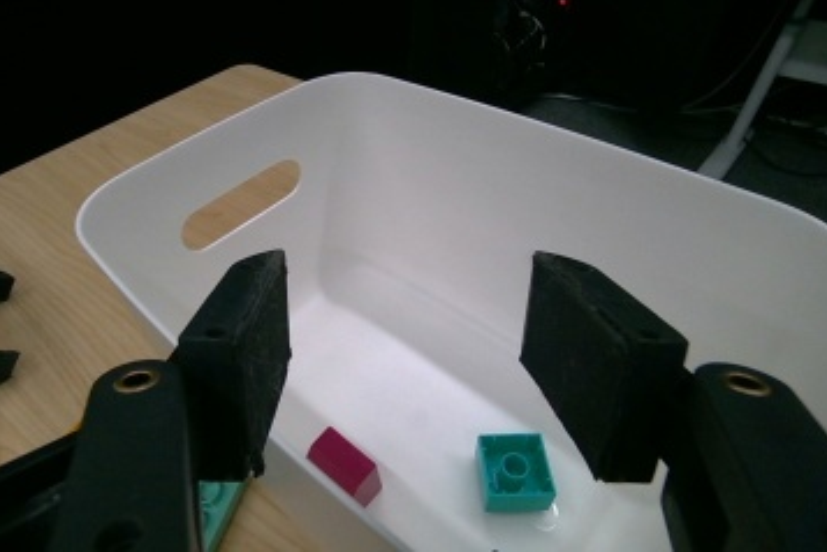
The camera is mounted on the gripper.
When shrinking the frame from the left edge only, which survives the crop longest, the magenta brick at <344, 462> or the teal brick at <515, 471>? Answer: The teal brick
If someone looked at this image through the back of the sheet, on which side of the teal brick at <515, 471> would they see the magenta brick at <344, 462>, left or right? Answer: Right
